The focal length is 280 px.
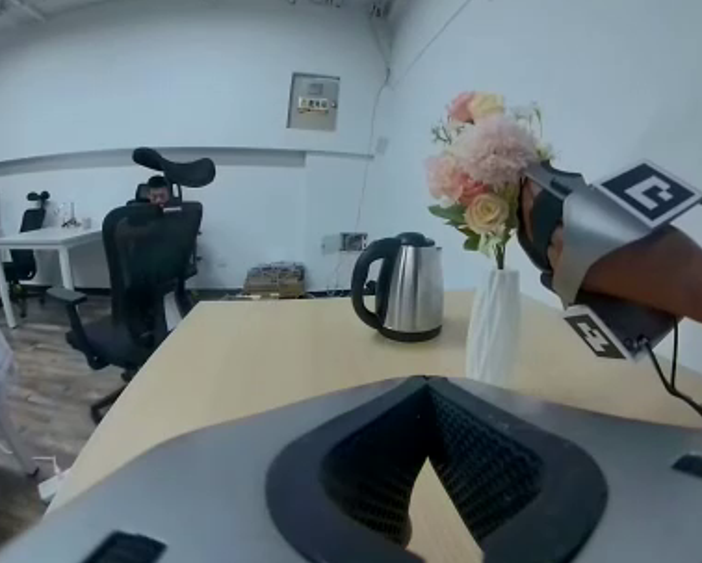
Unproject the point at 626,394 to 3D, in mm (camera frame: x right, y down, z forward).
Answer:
(438, 211, 316)

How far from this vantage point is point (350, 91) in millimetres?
2350

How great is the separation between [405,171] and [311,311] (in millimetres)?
1534

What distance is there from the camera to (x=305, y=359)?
0.533m

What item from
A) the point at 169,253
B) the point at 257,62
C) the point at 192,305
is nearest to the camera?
the point at 169,253

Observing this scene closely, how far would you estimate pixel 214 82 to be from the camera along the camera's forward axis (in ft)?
7.154

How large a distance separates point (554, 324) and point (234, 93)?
2934 millimetres

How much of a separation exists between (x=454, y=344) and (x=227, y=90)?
284.6 cm

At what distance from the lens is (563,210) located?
14.3 cm

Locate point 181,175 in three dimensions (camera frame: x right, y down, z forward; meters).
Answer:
(-0.655, -0.374, 0.983)

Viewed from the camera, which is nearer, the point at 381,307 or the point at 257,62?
the point at 381,307

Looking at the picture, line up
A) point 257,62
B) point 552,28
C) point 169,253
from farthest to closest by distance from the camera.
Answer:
point 257,62
point 169,253
point 552,28

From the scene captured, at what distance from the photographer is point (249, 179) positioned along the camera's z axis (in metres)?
2.560

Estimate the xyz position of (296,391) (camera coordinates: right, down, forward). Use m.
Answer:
(-0.089, 0.173, 0.447)

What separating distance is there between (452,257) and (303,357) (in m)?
1.016

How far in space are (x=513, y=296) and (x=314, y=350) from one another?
38.8 cm

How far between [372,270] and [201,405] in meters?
2.444

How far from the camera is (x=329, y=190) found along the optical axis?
103.63 inches

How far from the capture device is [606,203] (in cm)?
12.1

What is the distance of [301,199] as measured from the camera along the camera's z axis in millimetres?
2659

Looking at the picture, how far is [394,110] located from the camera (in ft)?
6.937

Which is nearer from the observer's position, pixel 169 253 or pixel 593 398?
pixel 593 398
